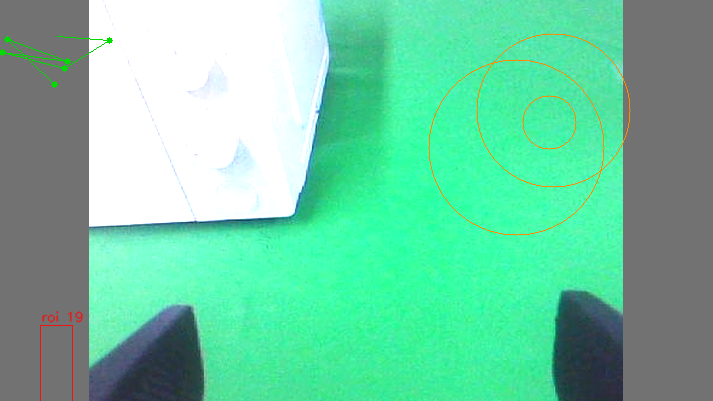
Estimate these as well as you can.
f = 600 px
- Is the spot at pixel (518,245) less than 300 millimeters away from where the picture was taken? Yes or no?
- No.
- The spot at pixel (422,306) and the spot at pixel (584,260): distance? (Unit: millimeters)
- 142 millimeters.
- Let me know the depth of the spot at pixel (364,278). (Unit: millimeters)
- 505 millimeters.
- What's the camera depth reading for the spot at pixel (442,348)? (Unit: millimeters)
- 449 millimeters.
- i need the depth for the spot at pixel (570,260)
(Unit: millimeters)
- 503 millimeters.
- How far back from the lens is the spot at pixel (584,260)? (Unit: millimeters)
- 502 millimeters.
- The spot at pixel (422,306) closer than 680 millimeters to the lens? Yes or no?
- Yes.
